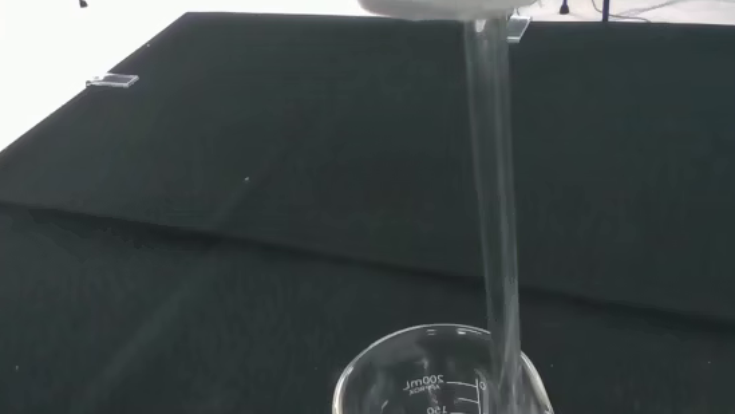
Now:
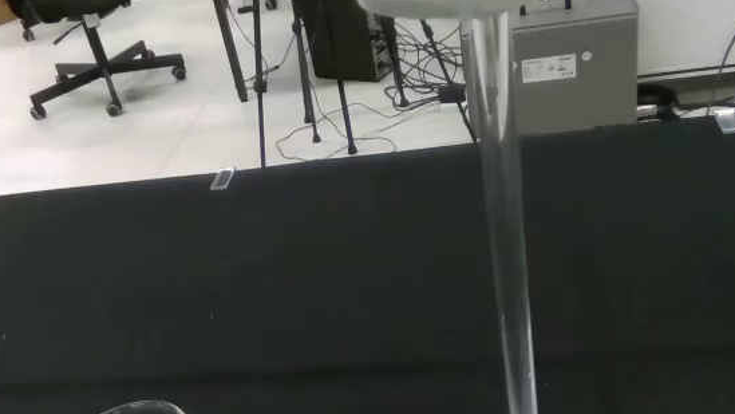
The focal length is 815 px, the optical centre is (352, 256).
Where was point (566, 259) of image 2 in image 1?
out of view
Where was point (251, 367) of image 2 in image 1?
[554, 285]
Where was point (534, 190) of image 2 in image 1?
out of view
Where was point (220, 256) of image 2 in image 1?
[511, 128]
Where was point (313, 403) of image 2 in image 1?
[649, 358]
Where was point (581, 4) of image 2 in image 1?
out of view
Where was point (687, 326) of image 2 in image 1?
out of view
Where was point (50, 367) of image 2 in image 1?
[297, 228]
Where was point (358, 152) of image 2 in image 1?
hidden
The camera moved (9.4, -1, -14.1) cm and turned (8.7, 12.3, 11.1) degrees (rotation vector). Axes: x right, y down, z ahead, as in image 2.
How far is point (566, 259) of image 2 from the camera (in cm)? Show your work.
Same point in image 1: out of view, so can't triangulate
Depth by eye ≈ 63.6 cm
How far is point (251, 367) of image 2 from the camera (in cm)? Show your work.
Same point in image 1: (554, 285)
Lens distortion: small
Corrected for the turn = (554, 285) rotated by (-8.7, -12.3, -11.1) degrees = (391, 385)
Parallax in x = 391 - 251 = 140 px
Pixels from centre = 391 - 352 = 39 px
Depth = (focal length * move right - pixels from centre * move ahead) / parallax = (815 * 9.4 - 39 * (-14.1)) / 140 = (7661 - (-549.9)) / 140 = 8210.9 / 140 = 58.6 cm
